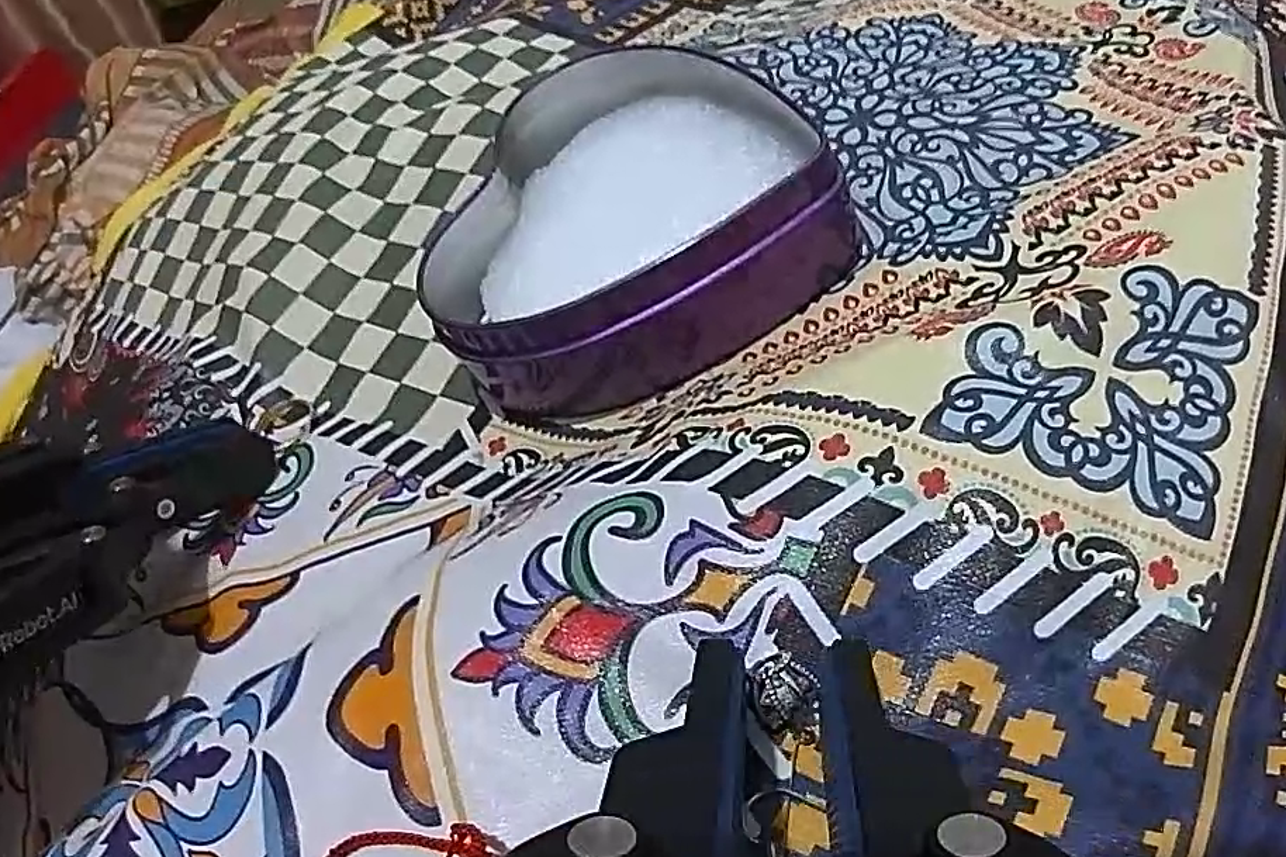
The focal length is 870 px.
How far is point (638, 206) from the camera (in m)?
0.198
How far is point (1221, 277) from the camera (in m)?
0.147
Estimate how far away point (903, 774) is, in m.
0.090
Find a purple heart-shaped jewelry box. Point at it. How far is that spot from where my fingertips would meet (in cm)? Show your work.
Where the fingertips would meet: at (772, 695), depth: about 12.9 cm
Purple heart-shaped jewelry box: at (688, 310), depth: about 18.3 cm
Forward = object depth - fingertip depth = 18.3 - 12.9 = 5.4 cm
Right of the fingertips: about -1.7 cm
Down from the fingertips: about -6.7 cm
Distance = sqrt(forward^2 + right^2 + down^2) = sqrt(5.4^2 + (-1.7)^2 + (-6.7)^2) = 8.8 cm
